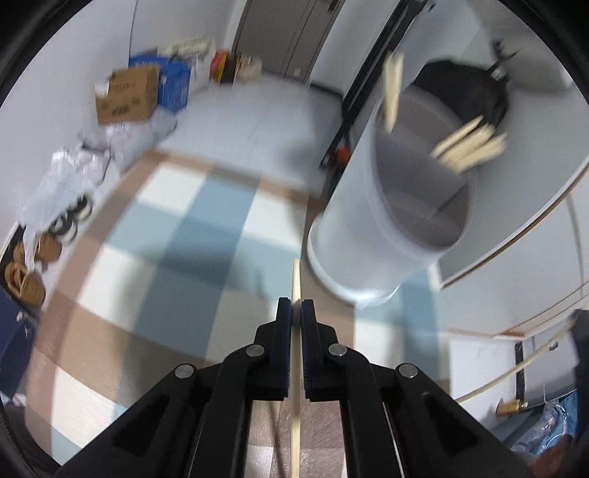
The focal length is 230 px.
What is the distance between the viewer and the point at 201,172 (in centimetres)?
25.3

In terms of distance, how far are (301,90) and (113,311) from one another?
2154mm

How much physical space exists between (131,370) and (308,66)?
96.37 inches

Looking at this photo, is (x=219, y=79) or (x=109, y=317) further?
(x=219, y=79)

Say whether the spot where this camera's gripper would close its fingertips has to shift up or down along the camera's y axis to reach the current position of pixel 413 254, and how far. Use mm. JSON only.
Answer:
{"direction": "up", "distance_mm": 32}

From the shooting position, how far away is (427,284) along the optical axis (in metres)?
0.277

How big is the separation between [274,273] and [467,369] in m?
1.167

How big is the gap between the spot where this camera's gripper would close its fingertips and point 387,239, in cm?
7.8

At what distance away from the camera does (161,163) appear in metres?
0.239

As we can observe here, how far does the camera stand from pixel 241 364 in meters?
0.070

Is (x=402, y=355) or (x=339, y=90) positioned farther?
(x=339, y=90)

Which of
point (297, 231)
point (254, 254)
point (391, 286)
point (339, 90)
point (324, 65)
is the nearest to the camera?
point (391, 286)

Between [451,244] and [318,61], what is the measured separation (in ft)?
7.629

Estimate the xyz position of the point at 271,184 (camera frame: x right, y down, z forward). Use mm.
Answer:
(-28, -85, 280)

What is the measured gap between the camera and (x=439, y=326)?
0.803 ft

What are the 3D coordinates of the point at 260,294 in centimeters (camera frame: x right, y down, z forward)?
(-3.1, 3.9, 20.1)

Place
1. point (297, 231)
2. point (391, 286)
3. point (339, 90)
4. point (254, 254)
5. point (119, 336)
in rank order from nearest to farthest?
1. point (119, 336)
2. point (391, 286)
3. point (254, 254)
4. point (297, 231)
5. point (339, 90)

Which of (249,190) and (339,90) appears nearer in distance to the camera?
(249,190)

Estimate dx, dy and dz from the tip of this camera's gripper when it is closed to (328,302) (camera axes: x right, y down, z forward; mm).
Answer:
(35, 16, 88)

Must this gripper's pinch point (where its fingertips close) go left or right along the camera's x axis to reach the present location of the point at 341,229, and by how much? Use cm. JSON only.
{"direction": "right", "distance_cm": 3.8}

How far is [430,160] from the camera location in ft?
0.496

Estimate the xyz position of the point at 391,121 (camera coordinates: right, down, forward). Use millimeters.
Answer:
(77, -103, 146)

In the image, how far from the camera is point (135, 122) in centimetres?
65.8

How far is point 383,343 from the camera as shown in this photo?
0.210m

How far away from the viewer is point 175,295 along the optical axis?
17.3 cm

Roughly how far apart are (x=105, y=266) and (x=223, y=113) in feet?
4.075

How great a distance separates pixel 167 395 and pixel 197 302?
0.432 feet
